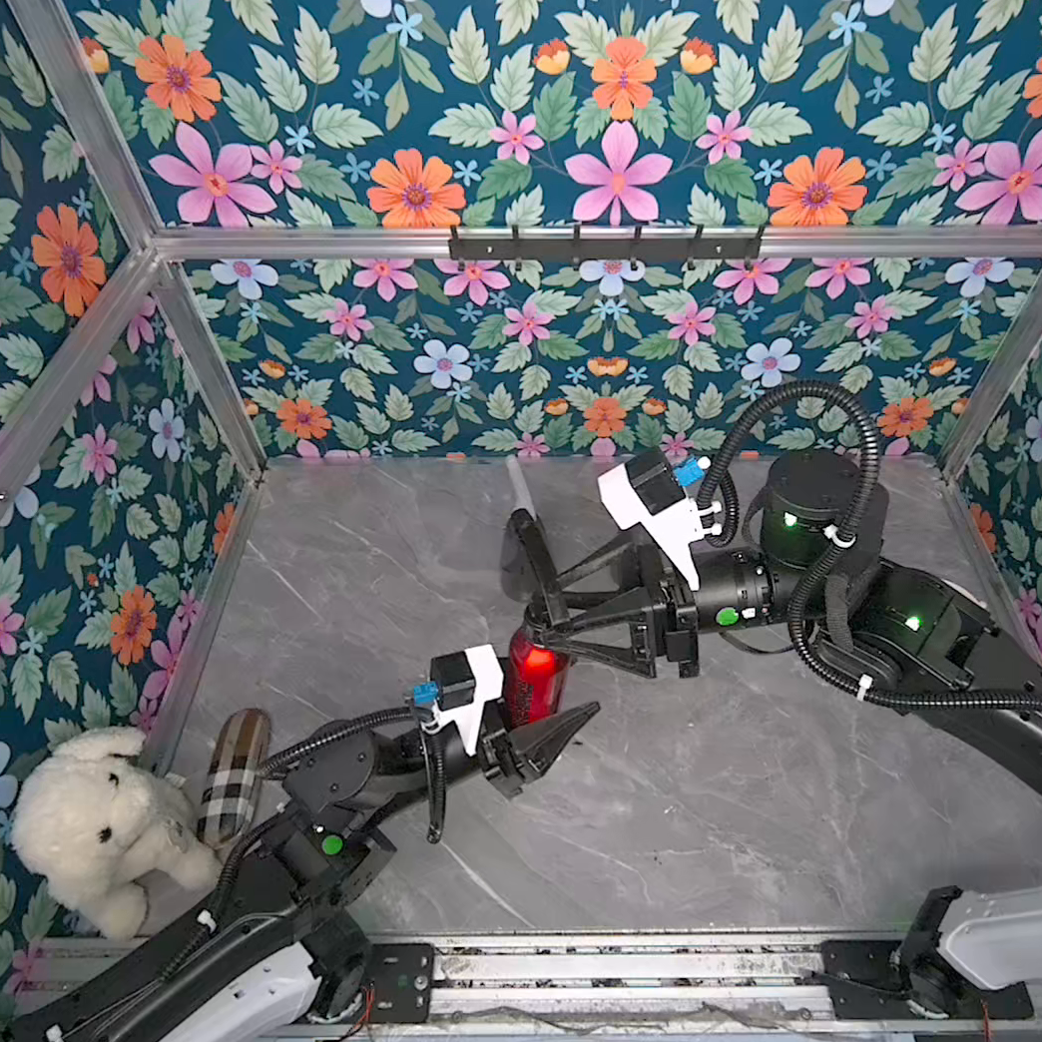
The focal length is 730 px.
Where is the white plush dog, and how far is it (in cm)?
(95, 825), 67.8 cm
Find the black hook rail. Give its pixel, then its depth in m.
(699, 250), 0.939 m
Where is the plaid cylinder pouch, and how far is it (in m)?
(231, 790), 0.848 m
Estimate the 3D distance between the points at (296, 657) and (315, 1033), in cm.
44.4
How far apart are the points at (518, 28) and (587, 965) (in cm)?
99.6
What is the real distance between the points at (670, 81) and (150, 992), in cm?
94.7
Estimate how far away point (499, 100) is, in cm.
82.8
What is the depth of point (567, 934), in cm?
79.7
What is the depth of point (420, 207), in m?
0.927
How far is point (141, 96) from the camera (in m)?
0.826
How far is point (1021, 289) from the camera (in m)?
1.026
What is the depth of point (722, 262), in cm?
99.5
